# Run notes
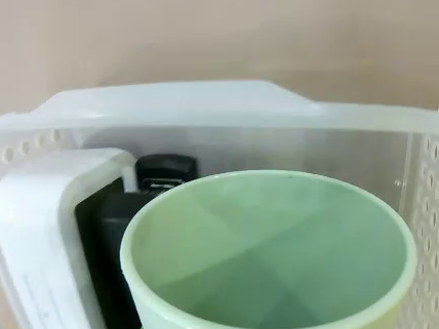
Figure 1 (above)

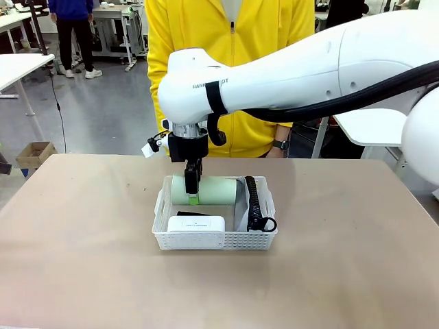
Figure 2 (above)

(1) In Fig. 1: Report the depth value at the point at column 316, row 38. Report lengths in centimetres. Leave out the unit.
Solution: 16
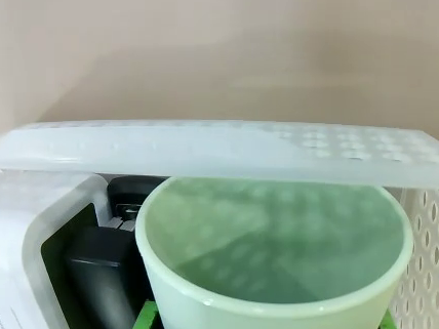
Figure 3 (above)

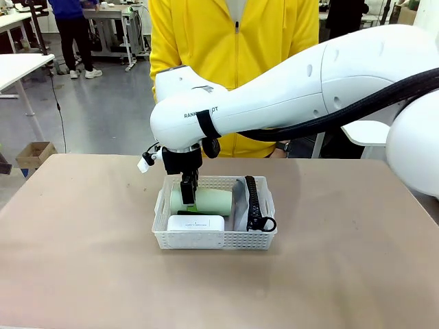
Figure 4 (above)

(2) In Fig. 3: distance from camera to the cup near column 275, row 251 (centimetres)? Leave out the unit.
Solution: 13
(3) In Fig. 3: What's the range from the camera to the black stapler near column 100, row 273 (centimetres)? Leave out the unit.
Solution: 14
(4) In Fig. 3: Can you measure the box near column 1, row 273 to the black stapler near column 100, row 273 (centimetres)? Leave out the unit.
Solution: 4
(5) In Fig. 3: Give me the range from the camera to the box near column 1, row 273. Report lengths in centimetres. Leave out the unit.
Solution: 13
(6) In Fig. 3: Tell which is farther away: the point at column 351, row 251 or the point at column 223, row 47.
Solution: point at column 223, row 47
